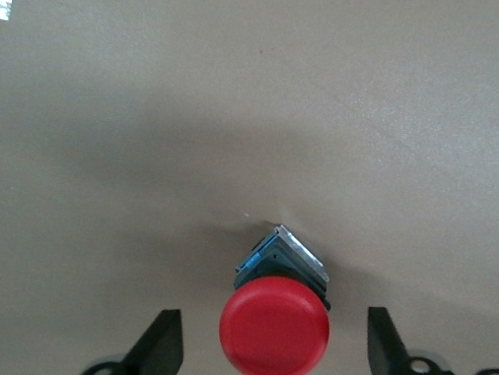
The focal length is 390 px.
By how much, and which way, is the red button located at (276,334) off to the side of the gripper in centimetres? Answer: right: 0.2 cm
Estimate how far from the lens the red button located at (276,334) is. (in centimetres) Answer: 13.5 cm
